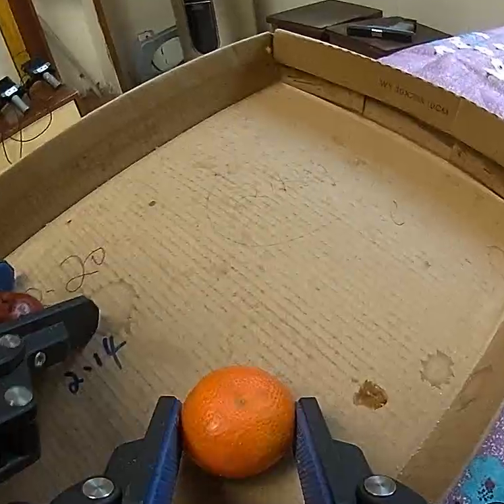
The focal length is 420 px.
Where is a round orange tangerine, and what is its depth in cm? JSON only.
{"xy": [239, 422], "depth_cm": 10.3}
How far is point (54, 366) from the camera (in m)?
0.15
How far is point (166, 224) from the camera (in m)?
0.18
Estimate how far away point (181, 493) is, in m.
0.12
